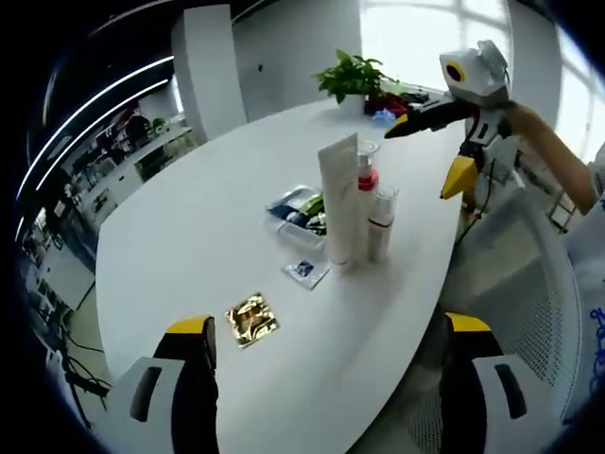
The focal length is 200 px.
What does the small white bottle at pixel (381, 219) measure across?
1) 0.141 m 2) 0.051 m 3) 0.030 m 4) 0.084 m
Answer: 3)
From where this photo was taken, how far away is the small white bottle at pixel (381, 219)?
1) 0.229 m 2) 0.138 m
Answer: 1)
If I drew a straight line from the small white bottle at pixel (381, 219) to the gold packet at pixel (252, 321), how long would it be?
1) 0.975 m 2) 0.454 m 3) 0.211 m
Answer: 3)
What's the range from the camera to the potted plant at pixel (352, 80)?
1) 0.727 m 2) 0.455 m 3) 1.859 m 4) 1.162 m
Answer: 1)
